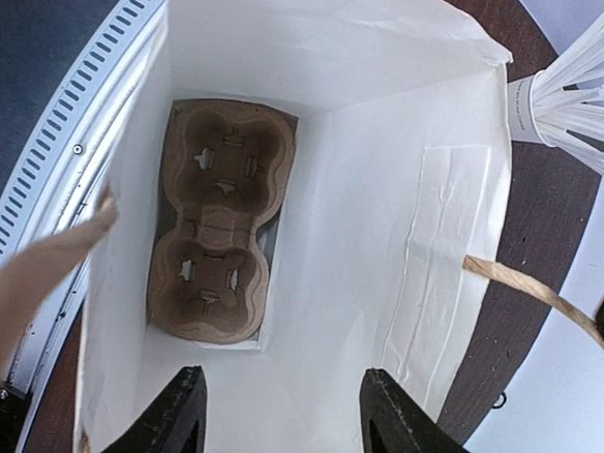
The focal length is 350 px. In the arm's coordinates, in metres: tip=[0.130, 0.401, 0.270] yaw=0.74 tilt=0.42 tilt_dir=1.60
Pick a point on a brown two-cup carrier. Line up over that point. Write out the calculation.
Brown two-cup carrier: pixel (216, 220)
Going straight down, the gripper lands at: (212, 242)
Gap right in the picture ≈ 0.005 m
Gap up in the picture ≈ 0.019 m
Picture right, in the arm's axes = (cos(yaw), sin(yaw)) = (cos(0.74), sin(0.74)) = (0.738, 0.674)
Picture up, in the arm's axes = (-sin(yaw), cos(yaw)) = (-0.674, 0.738)
Move = gap right × picture right + gap up × picture up = 0.005 × (0.738, 0.674) + 0.019 × (-0.674, 0.738) = (-0.009, 0.017) m
Goal = tip + move = (0.130, 0.401) + (-0.009, 0.017) = (0.121, 0.418) m
Length of the move = √((-0.009)² + 0.017²) = 0.019 m
Lined up before moving (within 0.02 m)? 0.019 < 0.02, so yes
